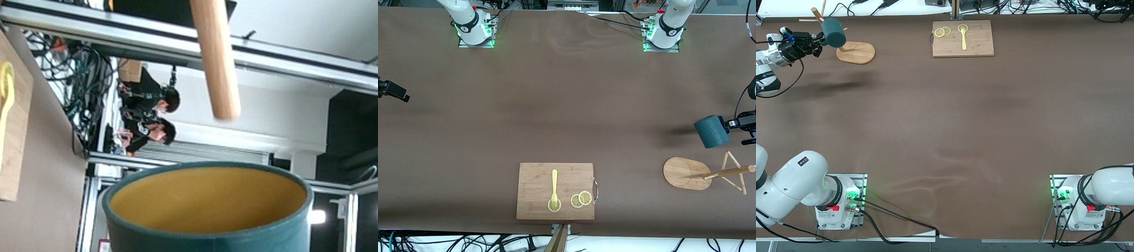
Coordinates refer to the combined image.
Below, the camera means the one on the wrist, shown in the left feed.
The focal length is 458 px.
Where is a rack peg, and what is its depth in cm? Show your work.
Position in the image: (205, 7)
Edge pixels: (192, 14), (225, 9)
Size in the image = sqrt((225 - 192)^2 + (14 - 9)^2) = 33 px
Actual size: about 1.1 cm
Depth = focal length * actual size / size in the image = 458 * 1.1 / 33 = 15.3 cm
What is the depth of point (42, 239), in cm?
119.4
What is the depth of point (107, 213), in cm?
16.3
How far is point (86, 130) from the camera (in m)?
1.653
